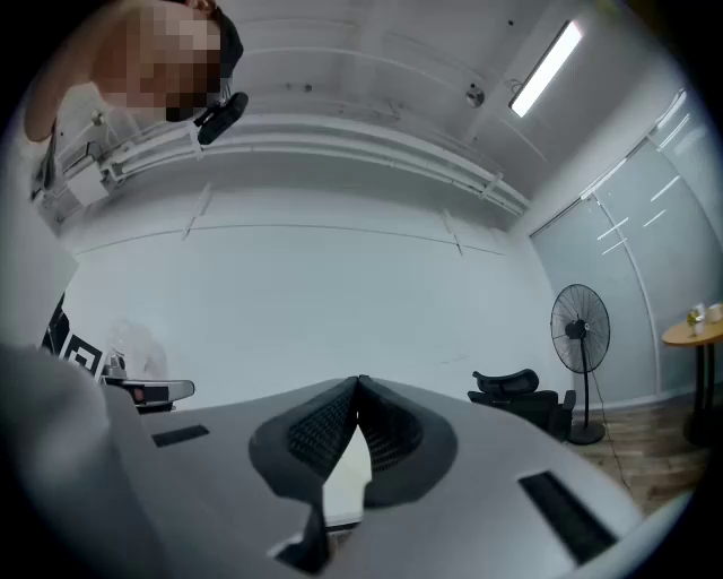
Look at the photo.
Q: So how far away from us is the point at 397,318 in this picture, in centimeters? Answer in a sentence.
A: From where the picture was taken, the point at 397,318 is about 111.7 cm away.
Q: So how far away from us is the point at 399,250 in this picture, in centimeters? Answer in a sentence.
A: From where the picture was taken, the point at 399,250 is about 135.5 cm away.
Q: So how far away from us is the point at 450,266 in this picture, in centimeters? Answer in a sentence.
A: From where the picture was taken, the point at 450,266 is about 144.0 cm away.
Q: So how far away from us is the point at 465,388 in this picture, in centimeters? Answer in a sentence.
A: From where the picture was taken, the point at 465,388 is about 103.1 cm away.
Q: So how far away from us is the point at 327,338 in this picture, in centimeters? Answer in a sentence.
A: From where the picture was taken, the point at 327,338 is about 96.1 cm away.
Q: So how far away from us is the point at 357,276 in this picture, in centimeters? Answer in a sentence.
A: From where the picture was taken, the point at 357,276 is about 116.9 cm away.
